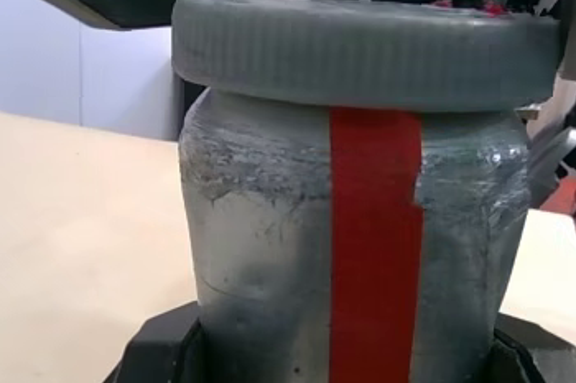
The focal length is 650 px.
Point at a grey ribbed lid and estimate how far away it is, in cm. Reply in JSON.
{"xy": [320, 51], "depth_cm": 6.4}
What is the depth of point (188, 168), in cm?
7.6
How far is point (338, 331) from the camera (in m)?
0.07
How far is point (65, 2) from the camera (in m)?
0.10
